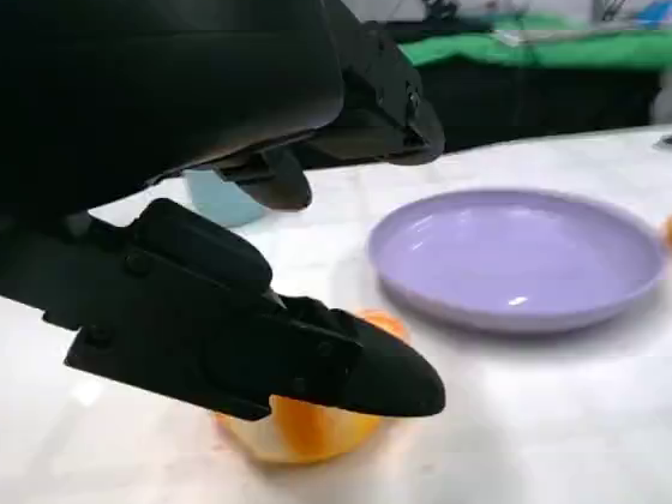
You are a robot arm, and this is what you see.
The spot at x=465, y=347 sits 27.4 centimetres from the camera.
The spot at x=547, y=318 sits 25.0 centimetres from the camera.
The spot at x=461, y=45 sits 85.3 centimetres from the camera.
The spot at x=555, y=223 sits 38.3 centimetres from the camera.
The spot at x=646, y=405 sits 22.2 centimetres from the camera.
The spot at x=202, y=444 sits 23.3 centimetres from the camera.
